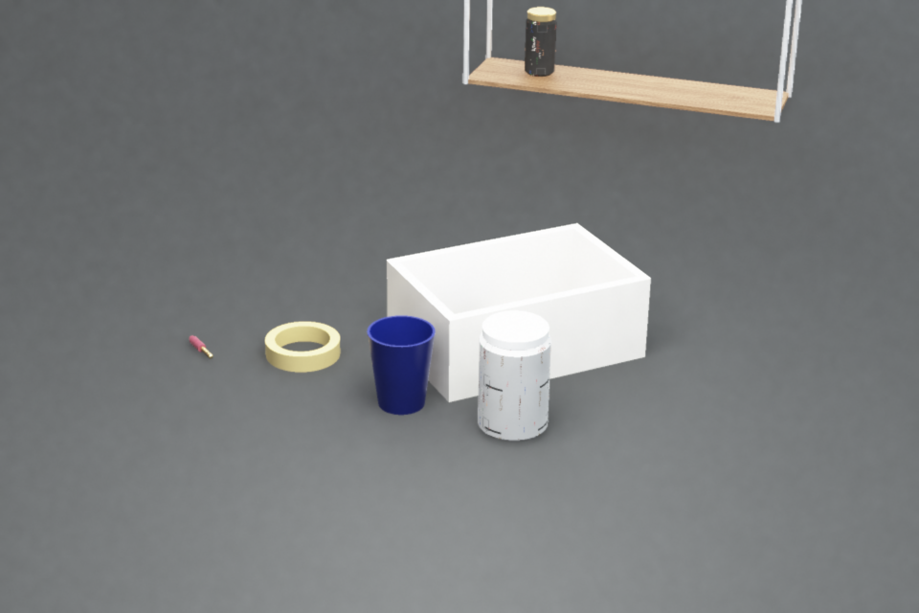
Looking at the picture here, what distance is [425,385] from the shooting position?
210.1 cm

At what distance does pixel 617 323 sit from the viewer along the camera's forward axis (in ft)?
7.235

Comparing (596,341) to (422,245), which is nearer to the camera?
(596,341)

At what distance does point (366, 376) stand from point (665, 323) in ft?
1.488

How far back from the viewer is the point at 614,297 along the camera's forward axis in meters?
2.184

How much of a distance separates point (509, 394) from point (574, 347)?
0.685ft

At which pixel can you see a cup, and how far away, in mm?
[401, 362], 2056 mm

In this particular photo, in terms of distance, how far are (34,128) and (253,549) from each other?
143.3cm

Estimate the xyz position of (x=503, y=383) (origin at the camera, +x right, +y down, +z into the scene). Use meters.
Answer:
(0.054, 0.095, 2.006)

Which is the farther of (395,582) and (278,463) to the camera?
(278,463)

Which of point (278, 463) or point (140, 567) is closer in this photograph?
point (140, 567)

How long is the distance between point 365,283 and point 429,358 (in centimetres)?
39.4

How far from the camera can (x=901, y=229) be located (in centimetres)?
265.3

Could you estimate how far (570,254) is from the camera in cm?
236.0

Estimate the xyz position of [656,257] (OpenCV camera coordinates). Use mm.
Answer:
(307, -77, 2544)

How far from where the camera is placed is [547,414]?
2.059 metres

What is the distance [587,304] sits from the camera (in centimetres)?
216.8

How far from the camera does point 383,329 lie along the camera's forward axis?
83.24 inches
